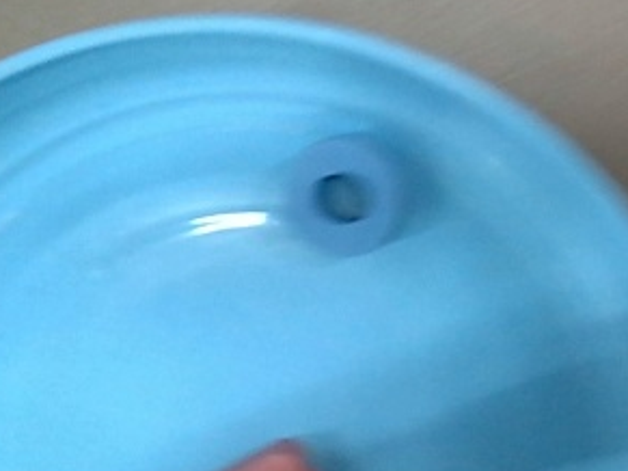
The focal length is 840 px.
Prompt: Depth reading at the surface at (339, 262)? Measure in cm. Number only.
Response: 18.0

Prompt: Estimate the distance from the camera to the surface at (503, 81). Measure in cm. Number only.
Response: 17.5

Prompt: What's the depth to the plate at (24, 342)? Measure in cm. Number only.
Response: 19.1

Prompt: Find the depth of the surface at (201, 318). Measure in cm. Number only.
Response: 18.6

Prompt: From the camera, how far is the surface at (616, 46)? Measure in cm. Number only.
Response: 17.1

Prompt: Calculate the distance from the plate at (24, 342) to the surface at (48, 357). Measure in cm. Number only.
Response: 0.6

